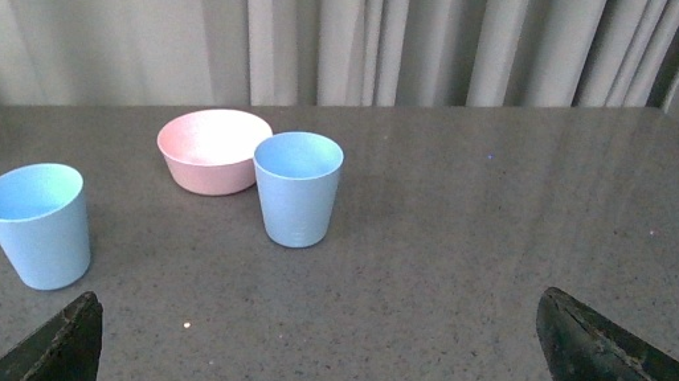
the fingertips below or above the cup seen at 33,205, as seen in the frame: below
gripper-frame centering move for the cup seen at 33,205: left 20.9 centimeters / down 16.3 centimeters
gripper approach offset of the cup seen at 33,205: 29.4 centimeters
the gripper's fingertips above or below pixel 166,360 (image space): above
